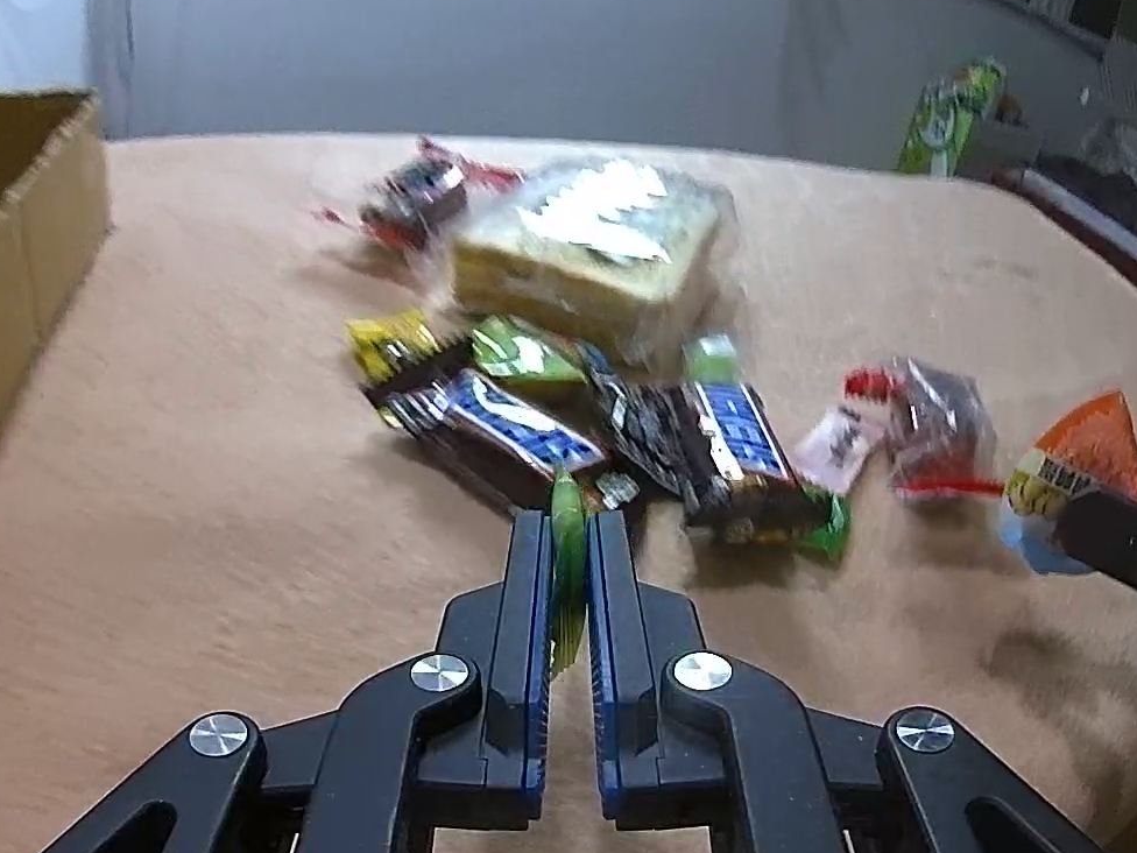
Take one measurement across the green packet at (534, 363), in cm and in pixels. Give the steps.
True size ≈ 3.7 cm
Edges: (471, 332), (577, 385)
Apparent size = √((577 − 471)² + (385 − 332)²) = 119 px
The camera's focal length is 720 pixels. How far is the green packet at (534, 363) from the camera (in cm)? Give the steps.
Distance = focal length × true size / apparent size = 720 × 3.7 / 119 = 22.4 cm
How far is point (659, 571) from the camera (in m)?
0.19
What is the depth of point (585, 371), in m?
0.23
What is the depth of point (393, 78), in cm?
76.2
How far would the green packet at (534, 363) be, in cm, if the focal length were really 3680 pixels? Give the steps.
Distance = focal length × true size / apparent size = 3680 × 3.7 / 119 = 114.4 cm
